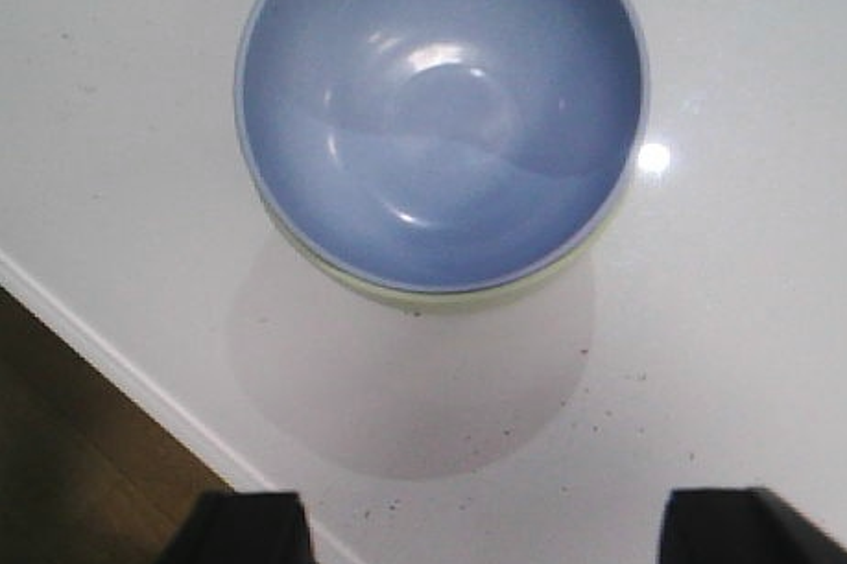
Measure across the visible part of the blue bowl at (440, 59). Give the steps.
Actual span ≈ 13.3 cm
Edge pixels: (235, 94), (643, 94)
Apparent span = 643 - 235 = 408 px
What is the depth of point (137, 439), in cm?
108.3
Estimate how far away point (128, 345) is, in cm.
34.6
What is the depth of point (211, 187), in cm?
37.1
